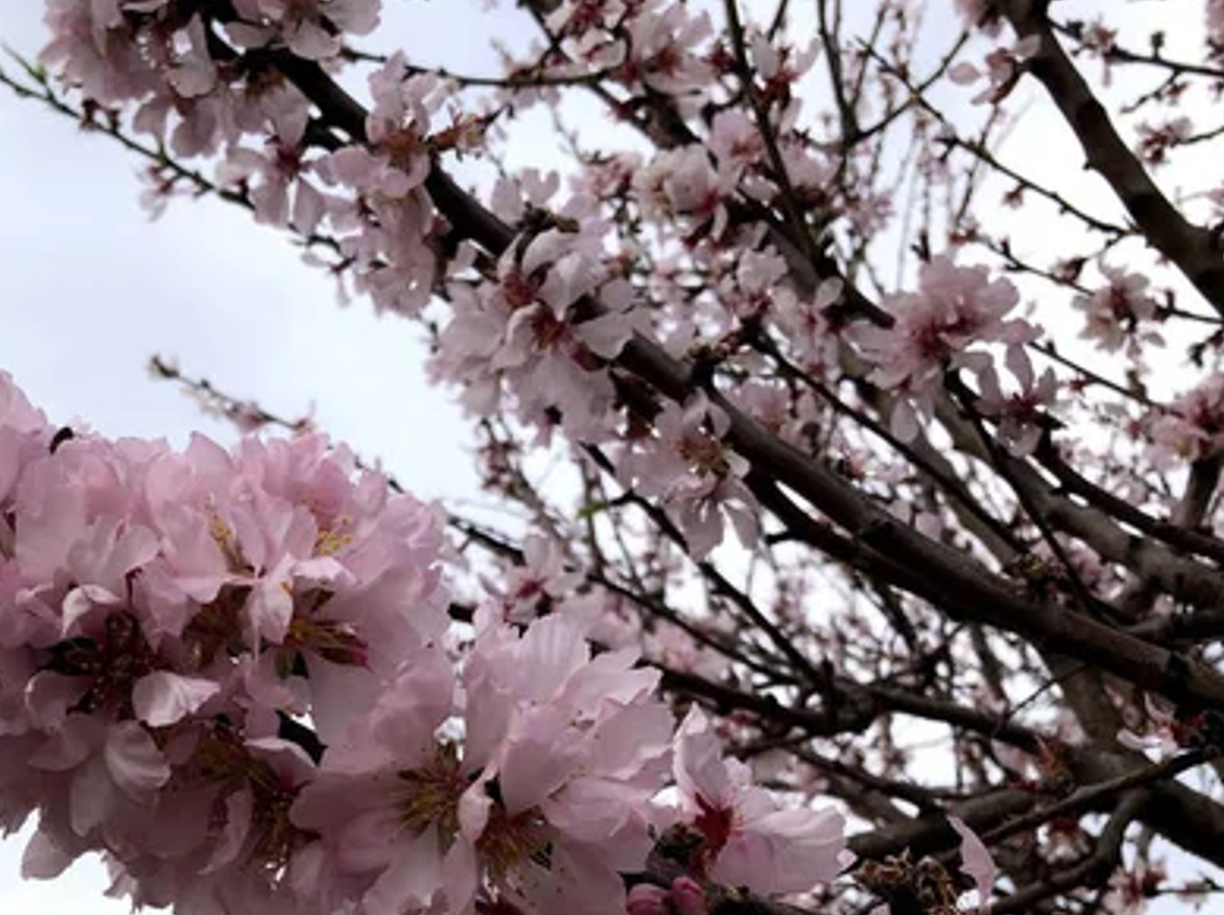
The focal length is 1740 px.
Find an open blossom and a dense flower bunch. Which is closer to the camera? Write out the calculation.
Open blossom: at (750, 822), depth ~ 30.5 cm
Dense flower bunch: at (256, 705), depth ~ 27.4 cm
Depths: 27.4 < 30.5
Closer to the camera: dense flower bunch
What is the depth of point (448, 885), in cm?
26.9
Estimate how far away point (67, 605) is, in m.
0.261
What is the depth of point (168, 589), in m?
0.265
